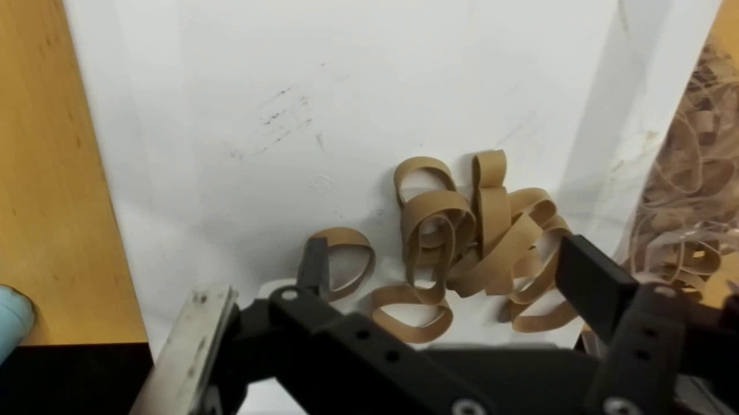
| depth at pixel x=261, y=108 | 19.3 cm |
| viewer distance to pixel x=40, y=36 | 30.8 cm |
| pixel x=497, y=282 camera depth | 24.4 cm |
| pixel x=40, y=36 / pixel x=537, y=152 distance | 35.1 cm |
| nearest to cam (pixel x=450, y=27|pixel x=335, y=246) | pixel x=450, y=27 |
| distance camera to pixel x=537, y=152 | 21.0 cm |
